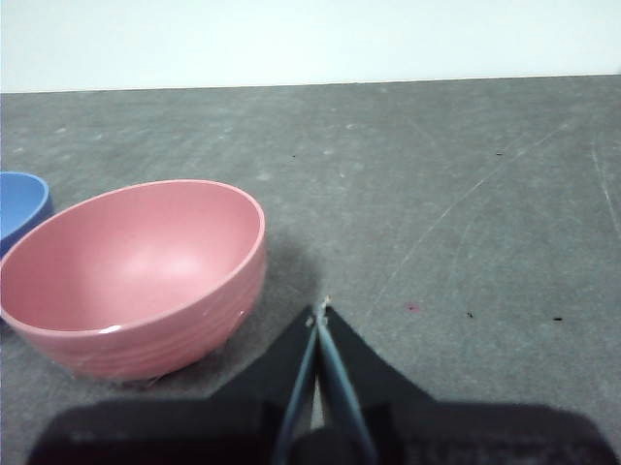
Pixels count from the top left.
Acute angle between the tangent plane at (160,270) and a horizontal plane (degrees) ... 39
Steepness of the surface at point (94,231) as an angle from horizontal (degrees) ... 72
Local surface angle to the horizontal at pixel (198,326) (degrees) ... 82
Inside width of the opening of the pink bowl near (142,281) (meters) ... 0.147
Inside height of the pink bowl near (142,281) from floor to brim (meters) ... 0.071
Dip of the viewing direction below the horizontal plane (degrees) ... 34
